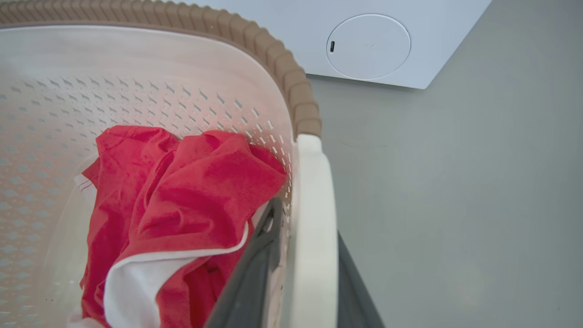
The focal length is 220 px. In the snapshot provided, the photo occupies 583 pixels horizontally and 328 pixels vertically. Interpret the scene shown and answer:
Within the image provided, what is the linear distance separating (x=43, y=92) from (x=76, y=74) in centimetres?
4.8

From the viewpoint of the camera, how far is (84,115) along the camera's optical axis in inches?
7.90

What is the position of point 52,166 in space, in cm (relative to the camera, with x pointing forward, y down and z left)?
(21.2, -1.5, 23.6)

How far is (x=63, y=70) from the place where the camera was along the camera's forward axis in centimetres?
16.5

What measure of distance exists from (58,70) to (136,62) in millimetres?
75

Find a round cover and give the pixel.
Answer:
[368, 46]

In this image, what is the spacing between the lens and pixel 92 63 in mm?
157

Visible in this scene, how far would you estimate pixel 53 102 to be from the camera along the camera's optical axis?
18.9 centimetres

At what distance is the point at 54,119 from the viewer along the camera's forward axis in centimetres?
20.0

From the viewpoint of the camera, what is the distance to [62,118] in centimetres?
20.2

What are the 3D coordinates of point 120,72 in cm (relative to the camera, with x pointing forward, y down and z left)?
(16.2, -8.1, 12.6)

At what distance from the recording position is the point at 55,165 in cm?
21.4

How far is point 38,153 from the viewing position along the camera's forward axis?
202mm
